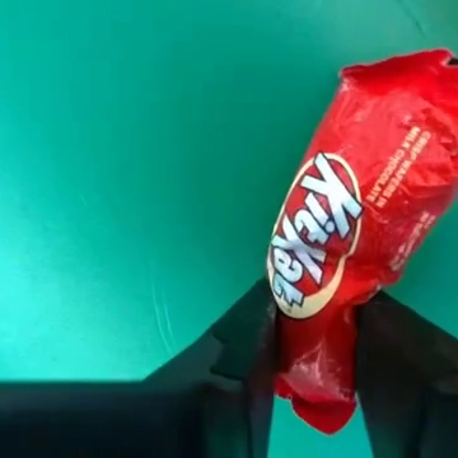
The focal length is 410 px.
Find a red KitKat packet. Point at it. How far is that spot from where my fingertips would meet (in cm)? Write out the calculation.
Where the fingertips would meet: at (311, 297), depth: about 10.9 cm
Red KitKat packet: at (419, 121), depth: about 7.4 cm
Forward = object depth - fingertip depth = 7.4 - 10.9 = -3.5 cm
Right of the fingertips: about 1.6 cm
Down from the fingertips: about -3.8 cm
Straight-line distance = sqrt(forward^2 + right^2 + down^2) = sqrt((-3.5)^2 + 1.6^2 + (-3.8)^2) = 5.4 cm
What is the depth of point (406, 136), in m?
0.07
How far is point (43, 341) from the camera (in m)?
0.11
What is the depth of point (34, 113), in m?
0.09
